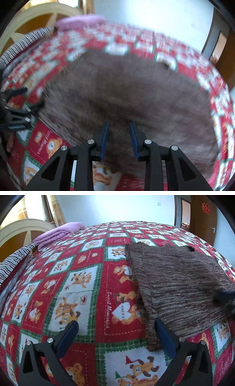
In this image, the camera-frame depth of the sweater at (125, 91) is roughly 16.6 centimeters.
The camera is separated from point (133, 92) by 16.4 centimeters.
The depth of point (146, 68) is 21.1 centimeters.
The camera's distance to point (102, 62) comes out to 22.2 centimeters.
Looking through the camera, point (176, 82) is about 18.5 centimeters away.
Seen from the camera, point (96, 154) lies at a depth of 6.3 centimeters.
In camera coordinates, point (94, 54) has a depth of 23.9 centimeters.
